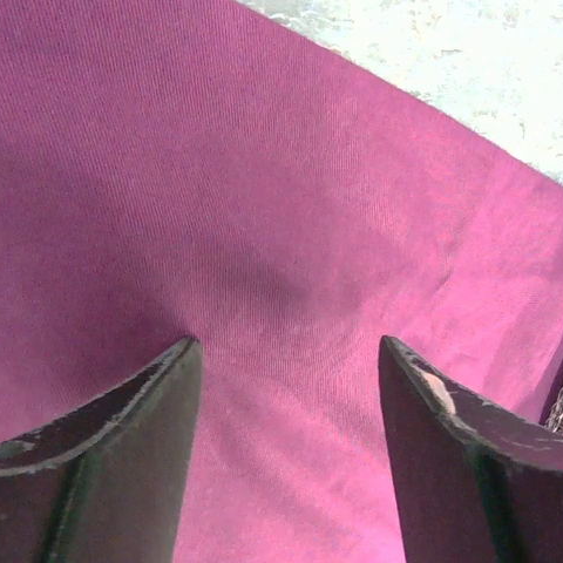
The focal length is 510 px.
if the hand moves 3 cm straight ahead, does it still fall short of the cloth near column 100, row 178 nope
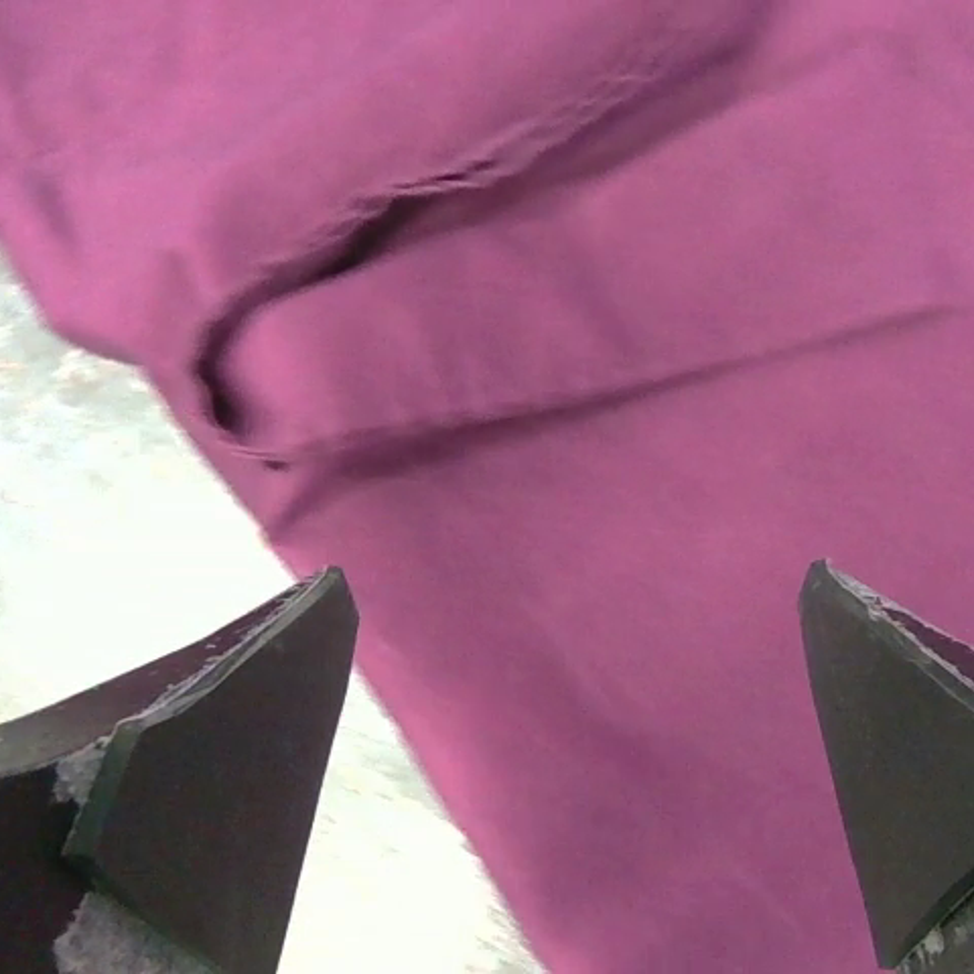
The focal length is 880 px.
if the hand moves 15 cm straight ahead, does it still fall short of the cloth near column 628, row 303 nope
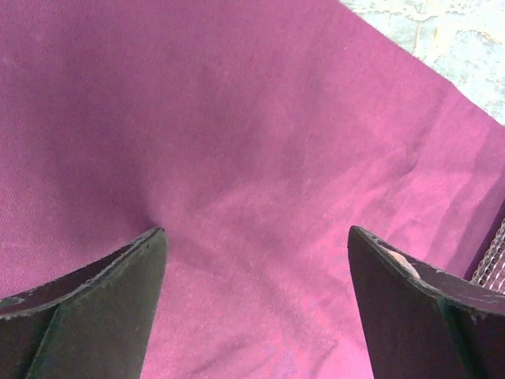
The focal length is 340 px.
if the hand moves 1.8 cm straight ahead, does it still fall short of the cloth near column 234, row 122 yep
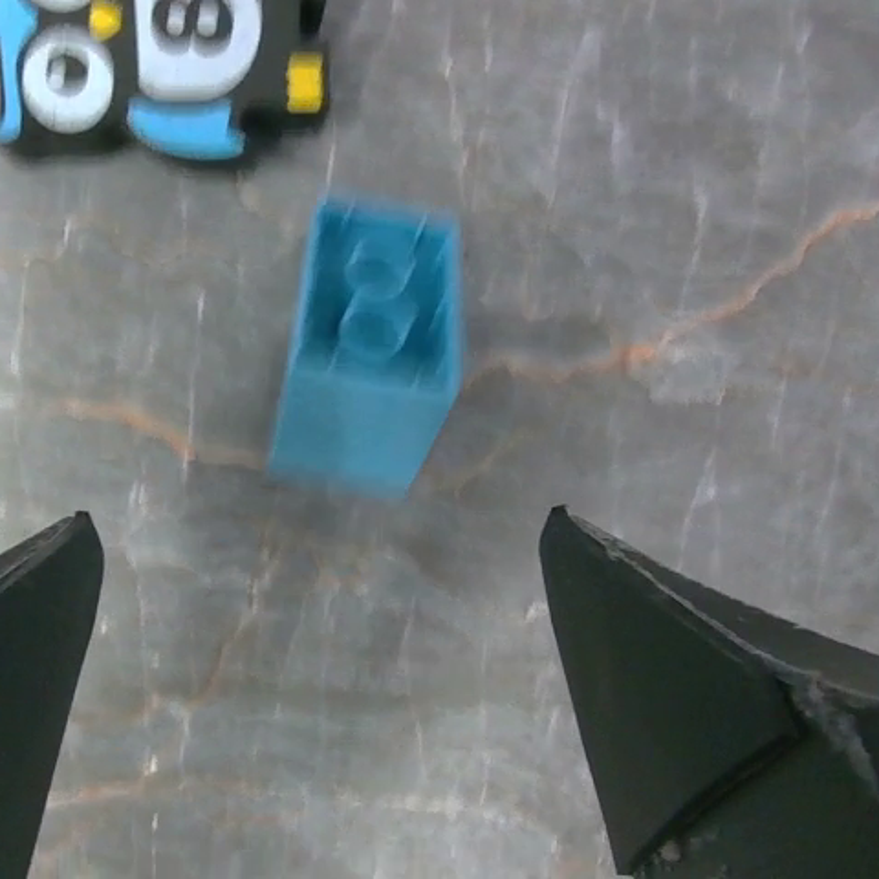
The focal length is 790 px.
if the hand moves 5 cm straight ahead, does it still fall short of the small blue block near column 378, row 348 nope
